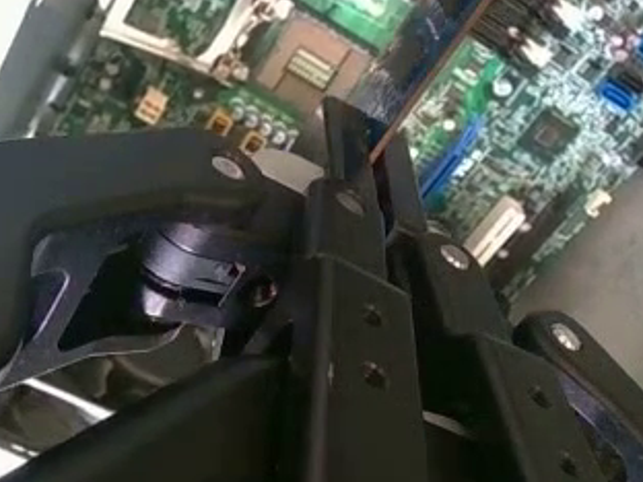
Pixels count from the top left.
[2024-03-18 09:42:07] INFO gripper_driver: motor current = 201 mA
Question: What's the distance to the spot at pixel <596, 476> from the camera position? I need it in cm. Leave out the unit.
Answer: 8.4

Question: How far from the green motherboard seen at <573, 95> is the spot at pixel <40, 204>? I need it in cm. Leave out the unit.
Answer: 32.2

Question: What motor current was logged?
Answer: The logged motor current was 201 mA.

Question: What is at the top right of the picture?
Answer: A green circuit board

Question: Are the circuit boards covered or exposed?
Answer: Exposed

Question: How far away does the green motherboard seen at <573, 95> sit from the point where this was shot? I need it in cm. Leave out the unit.
Answer: 36.6

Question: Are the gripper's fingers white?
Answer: Black

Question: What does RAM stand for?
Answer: RAM stands for random-access memory.

Question: Need the closer of the spot at pixel <400, 64> and the spot at pixel <435, 159> to the camera.
Answer: spot at pixel <400, 64>

